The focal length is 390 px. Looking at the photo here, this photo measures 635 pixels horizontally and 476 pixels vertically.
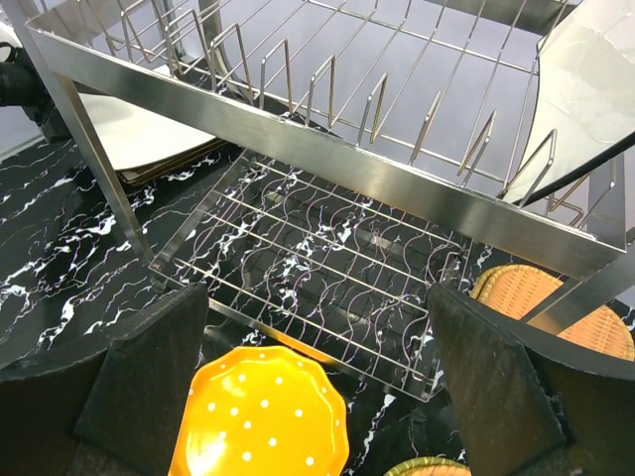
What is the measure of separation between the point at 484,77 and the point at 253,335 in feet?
1.500

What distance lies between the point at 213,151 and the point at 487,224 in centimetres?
59.3

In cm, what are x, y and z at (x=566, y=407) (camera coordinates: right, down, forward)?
(4.2, 2.8, 6.6)

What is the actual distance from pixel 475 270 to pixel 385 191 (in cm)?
45.0

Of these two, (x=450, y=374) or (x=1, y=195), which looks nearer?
(x=450, y=374)

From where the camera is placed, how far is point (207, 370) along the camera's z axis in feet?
1.493

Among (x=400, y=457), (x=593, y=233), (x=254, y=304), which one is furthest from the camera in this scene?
(x=254, y=304)

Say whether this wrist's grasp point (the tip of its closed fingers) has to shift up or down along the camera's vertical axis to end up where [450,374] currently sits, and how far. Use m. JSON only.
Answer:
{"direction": "down", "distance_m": 0.023}

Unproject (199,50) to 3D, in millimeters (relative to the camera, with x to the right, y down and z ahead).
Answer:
(-266, -422, 845)

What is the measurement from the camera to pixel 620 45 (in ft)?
0.677

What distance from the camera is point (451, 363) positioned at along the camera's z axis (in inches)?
4.91

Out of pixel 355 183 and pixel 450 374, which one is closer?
pixel 450 374

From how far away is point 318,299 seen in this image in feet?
1.818

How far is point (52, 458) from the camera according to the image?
6.7 cm

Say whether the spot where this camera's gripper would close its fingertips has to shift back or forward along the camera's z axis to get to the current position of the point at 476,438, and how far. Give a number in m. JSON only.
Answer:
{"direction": "back", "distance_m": 0.044}

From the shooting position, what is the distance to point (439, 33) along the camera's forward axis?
0.503m

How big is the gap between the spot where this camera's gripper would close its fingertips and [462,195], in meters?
0.093

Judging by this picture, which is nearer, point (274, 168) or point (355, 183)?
point (355, 183)

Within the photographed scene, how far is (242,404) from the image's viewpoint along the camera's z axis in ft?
1.461

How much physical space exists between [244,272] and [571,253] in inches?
17.63

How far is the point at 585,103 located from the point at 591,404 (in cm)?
20.2

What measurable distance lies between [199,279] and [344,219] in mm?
245

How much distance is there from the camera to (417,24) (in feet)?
1.685

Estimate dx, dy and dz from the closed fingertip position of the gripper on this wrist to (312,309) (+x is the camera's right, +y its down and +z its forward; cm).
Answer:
(-1.1, 7.5, 39.5)

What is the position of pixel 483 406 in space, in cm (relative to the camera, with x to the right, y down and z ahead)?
(4.2, 4.3, 10.1)

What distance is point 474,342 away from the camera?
106mm

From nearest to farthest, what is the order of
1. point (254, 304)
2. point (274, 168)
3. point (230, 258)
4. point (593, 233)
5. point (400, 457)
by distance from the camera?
point (593, 233) → point (400, 457) → point (254, 304) → point (230, 258) → point (274, 168)
